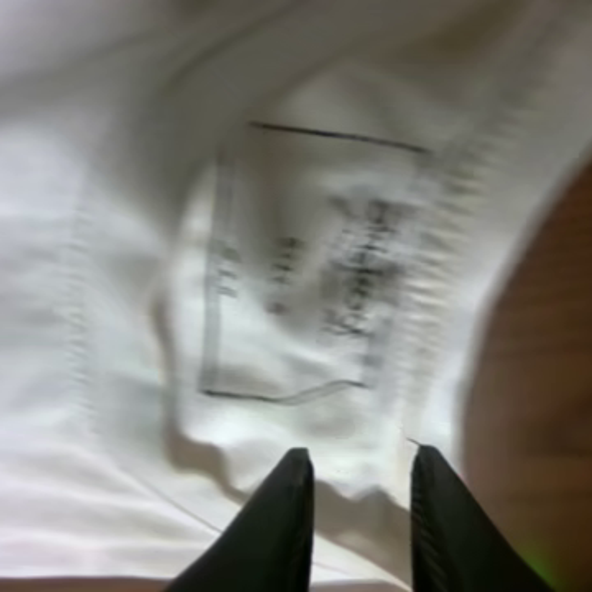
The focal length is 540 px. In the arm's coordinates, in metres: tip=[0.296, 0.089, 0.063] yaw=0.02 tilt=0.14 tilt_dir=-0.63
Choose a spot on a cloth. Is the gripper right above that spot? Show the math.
Cloth: at (198, 199)
Where the gripper would land: (345, 352)
Gap right in the picture ≈ -0.030 m
Gap up in the picture ≈ 0.039 m
Picture right, in the arm's axes = (cos(yaw), sin(yaw)) = (cos(0.02), sin(0.02)) = (1.000, 0.020)
Picture up, in the arm's axes = (-sin(yaw), cos(yaw)) = (-0.020, 1.000)
Move = gap right × picture right + gap up × picture up = -0.030 × (1.000, 0.020) + 0.039 × (-0.020, 1.000) = (-0.031, 0.038) m
Target = tip + move = (0.296, 0.089) + (-0.031, 0.038) = (0.265, 0.127) m
Distance to move = √((-0.031)² + 0.038²) = 0.049 m
Lined up (within 0.02 m)? 0.049 ≥ 0.02, so no
